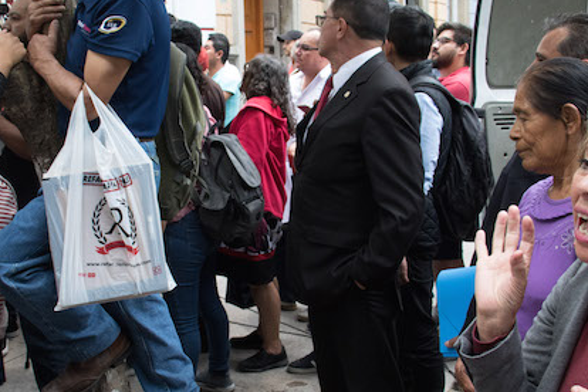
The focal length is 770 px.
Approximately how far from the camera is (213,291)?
423cm

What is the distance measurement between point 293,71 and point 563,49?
4636 mm

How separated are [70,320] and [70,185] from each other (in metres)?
0.46

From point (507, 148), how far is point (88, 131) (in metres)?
3.02

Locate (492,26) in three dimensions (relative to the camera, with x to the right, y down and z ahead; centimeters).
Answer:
(132, -113, 520)

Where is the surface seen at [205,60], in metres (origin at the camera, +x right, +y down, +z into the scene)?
(-0.86, -1.30, 7.39)

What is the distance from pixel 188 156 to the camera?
9.78 ft

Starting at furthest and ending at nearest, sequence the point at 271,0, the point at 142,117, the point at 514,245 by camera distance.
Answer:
the point at 271,0
the point at 142,117
the point at 514,245

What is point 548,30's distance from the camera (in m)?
3.46

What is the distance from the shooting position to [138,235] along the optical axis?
2301 mm

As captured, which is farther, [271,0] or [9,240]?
[271,0]

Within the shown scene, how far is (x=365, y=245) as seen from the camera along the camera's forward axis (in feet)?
9.54

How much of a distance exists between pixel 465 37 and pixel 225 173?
159 inches

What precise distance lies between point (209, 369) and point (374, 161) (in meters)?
2.00

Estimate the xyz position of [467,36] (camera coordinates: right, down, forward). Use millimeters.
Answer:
(1611, -1481, 7224)

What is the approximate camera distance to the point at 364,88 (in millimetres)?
2901

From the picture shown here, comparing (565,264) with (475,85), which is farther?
(475,85)

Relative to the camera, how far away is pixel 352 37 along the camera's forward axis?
10.0ft

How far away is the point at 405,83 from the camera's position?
295cm

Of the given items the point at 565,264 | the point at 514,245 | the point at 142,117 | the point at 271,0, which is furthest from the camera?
the point at 271,0

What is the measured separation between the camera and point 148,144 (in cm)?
257

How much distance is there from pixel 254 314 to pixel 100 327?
337 centimetres

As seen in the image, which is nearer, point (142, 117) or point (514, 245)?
point (514, 245)
